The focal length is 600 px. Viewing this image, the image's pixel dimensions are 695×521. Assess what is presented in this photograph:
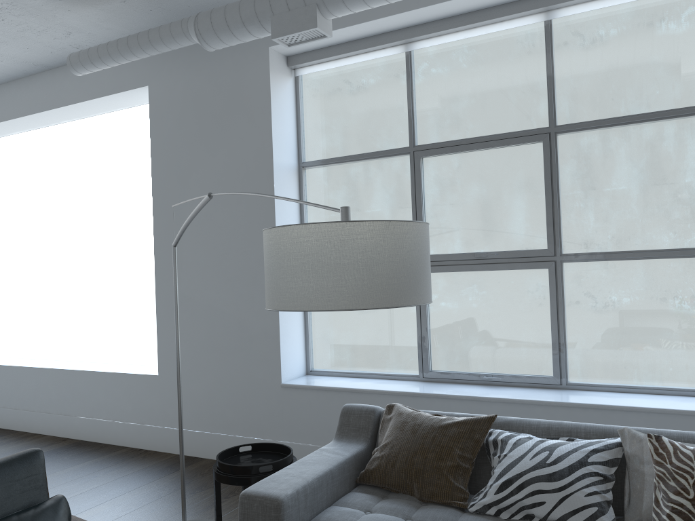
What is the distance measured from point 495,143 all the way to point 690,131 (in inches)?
703

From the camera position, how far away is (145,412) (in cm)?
478

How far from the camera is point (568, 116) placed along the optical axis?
1836cm

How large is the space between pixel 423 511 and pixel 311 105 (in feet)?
50.5

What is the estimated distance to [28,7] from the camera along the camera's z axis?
13.4 feet

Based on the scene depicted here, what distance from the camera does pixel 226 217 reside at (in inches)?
172

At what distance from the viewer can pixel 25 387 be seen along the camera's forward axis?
549cm

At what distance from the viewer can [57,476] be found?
13.7 ft

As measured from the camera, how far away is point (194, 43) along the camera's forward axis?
3.74 m

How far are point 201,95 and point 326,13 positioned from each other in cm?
158

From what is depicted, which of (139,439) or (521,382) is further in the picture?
(139,439)

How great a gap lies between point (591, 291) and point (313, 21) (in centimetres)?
1745

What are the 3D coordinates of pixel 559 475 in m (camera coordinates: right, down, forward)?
(0.78, 0.80, 2.22)

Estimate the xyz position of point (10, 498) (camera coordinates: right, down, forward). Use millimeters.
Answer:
(-1240, 875, 2214)

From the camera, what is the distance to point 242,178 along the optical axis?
4309 mm

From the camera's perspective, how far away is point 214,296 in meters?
4.44

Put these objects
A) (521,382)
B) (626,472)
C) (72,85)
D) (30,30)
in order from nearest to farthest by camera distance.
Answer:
(626,472) → (521,382) → (30,30) → (72,85)

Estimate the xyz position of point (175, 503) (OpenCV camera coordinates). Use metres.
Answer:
(-1.03, 1.46, 3.61)

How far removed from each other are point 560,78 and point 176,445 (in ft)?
58.9

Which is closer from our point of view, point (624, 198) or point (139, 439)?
point (139, 439)

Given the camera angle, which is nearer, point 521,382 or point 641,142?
point 521,382

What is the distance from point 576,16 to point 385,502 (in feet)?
64.1

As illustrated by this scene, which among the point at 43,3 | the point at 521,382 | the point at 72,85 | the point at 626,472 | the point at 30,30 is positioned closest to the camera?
the point at 626,472
